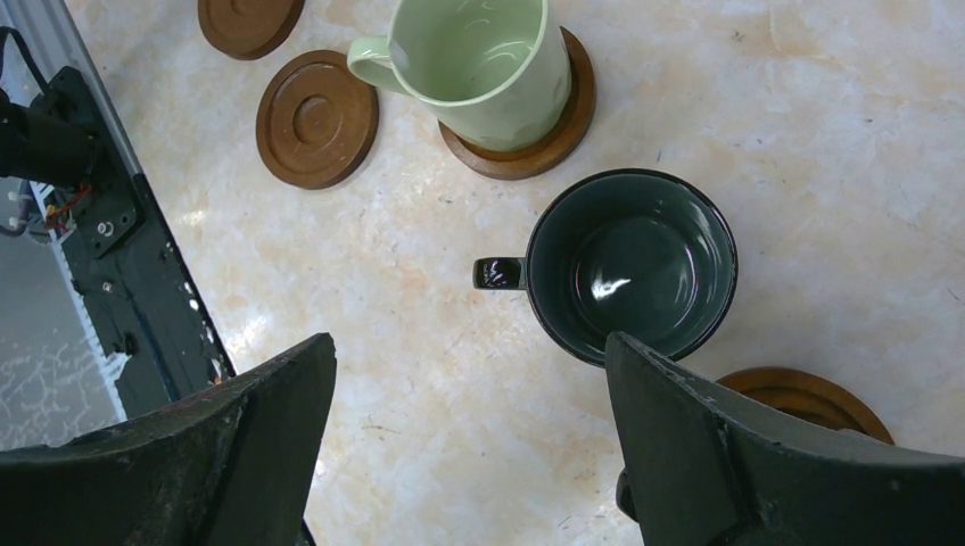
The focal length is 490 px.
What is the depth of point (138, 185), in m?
0.46
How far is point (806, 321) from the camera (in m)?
0.28
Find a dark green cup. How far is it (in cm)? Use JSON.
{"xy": [628, 266], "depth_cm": 29.1}
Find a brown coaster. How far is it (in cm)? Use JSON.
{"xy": [246, 25], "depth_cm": 41.5}
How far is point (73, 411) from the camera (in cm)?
45.5
